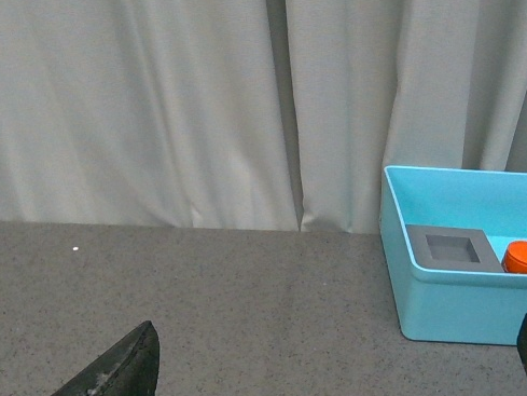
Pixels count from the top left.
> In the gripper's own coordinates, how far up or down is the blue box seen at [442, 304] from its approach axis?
down: 19.0 centimeters
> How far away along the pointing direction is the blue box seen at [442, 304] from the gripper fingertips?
26.3 centimeters
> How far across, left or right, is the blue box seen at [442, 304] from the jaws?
right: 13.9 centimeters
